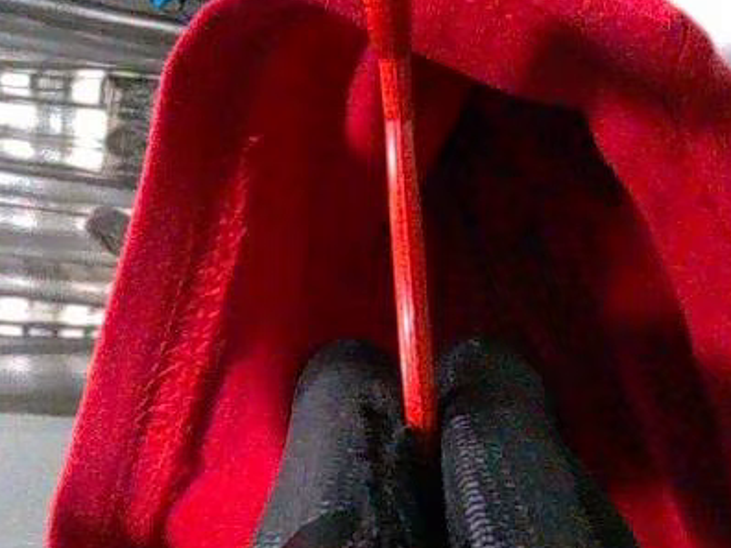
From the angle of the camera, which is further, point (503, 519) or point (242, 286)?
point (242, 286)

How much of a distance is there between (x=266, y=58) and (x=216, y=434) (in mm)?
54

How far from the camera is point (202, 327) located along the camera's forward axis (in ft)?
0.347

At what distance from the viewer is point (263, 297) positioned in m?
0.109

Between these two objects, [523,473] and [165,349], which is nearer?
[523,473]

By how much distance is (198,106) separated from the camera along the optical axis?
0.339ft

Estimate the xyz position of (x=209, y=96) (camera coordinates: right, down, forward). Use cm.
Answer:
(-2.1, -2.4, 10.3)

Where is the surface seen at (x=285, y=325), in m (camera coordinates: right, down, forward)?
(-0.012, 0.008, 0.111)

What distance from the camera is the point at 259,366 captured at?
11.0cm

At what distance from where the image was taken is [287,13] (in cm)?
10.1

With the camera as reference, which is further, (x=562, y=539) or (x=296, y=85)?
(x=296, y=85)

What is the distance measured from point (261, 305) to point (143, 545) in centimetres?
4.1

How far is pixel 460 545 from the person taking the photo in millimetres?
62

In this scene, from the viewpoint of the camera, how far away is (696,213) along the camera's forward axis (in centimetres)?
10.5

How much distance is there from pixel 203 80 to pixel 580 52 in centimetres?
5.1

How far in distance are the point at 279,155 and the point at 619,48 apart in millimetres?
48

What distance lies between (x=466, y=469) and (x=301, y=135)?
0.060 metres

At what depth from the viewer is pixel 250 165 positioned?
106mm

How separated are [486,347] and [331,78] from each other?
0.047 meters

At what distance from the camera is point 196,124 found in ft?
0.341

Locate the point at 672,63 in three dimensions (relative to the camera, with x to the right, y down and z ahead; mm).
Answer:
(41, -28, 101)
